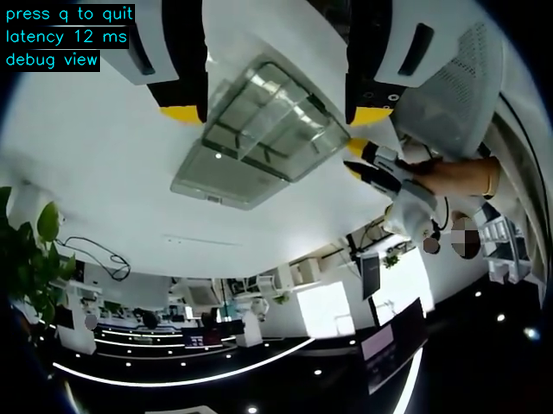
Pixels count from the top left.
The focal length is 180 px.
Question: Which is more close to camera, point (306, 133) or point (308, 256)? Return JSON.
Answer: {"value": "point (306, 133)"}

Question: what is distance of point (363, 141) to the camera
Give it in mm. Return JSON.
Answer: {"value_mm": 248}

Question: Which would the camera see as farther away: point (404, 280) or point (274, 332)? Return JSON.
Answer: {"value": "point (274, 332)"}

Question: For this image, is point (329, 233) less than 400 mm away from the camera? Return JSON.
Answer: {"value": false}

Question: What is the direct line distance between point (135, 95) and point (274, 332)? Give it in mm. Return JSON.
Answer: {"value_mm": 6798}

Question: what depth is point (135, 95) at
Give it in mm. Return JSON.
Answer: {"value_mm": 136}

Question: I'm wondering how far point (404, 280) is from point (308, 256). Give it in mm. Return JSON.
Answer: {"value_mm": 2646}

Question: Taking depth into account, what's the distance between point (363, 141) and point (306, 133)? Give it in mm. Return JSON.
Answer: {"value_mm": 89}

